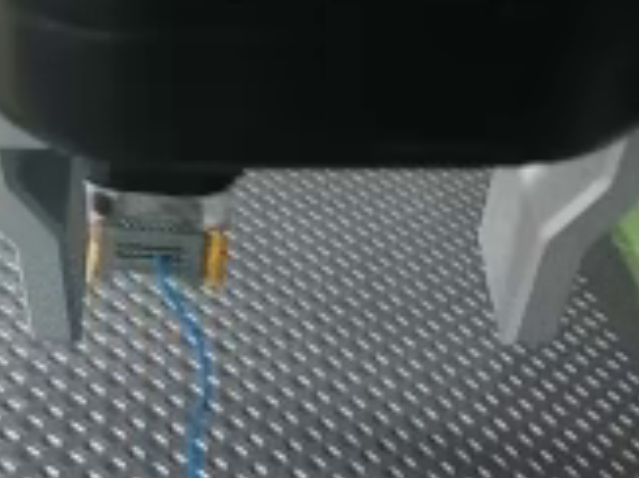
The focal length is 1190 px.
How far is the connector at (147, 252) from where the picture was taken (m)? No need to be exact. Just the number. 0.49
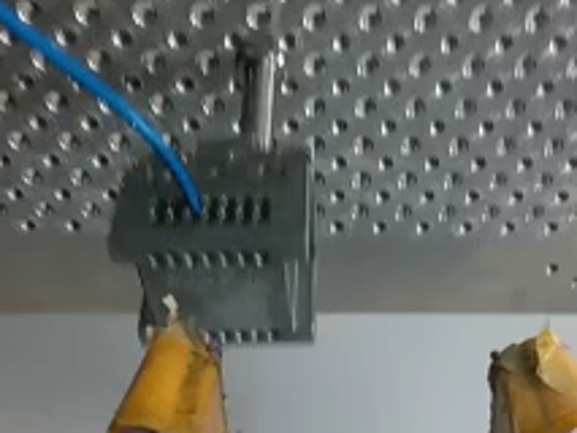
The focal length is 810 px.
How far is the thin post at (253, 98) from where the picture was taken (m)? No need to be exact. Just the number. 0.29
